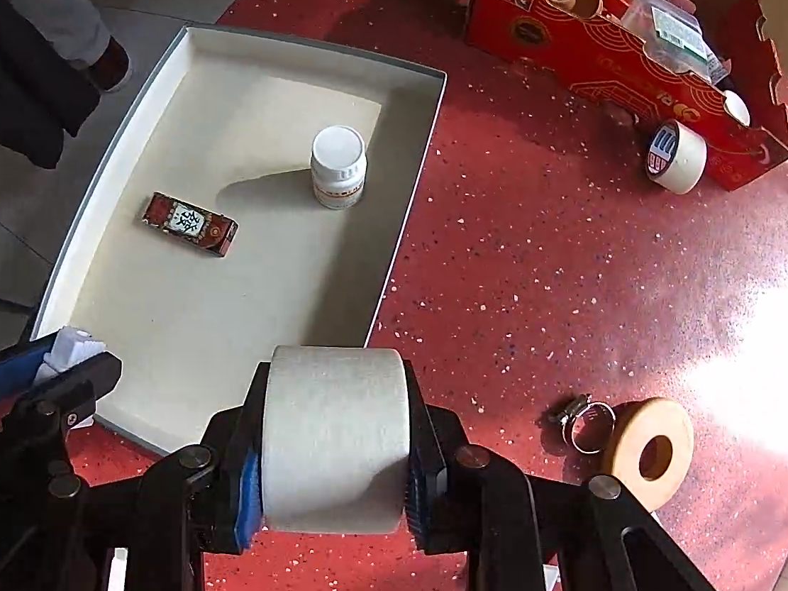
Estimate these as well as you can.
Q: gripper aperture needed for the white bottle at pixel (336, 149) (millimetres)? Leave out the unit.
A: 30
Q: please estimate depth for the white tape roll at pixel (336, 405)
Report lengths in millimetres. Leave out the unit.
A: 89
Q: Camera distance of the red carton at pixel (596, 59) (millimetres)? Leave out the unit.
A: 255
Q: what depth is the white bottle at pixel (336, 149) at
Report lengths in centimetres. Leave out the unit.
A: 23
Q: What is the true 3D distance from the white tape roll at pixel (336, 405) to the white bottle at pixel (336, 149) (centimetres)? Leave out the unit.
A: 17
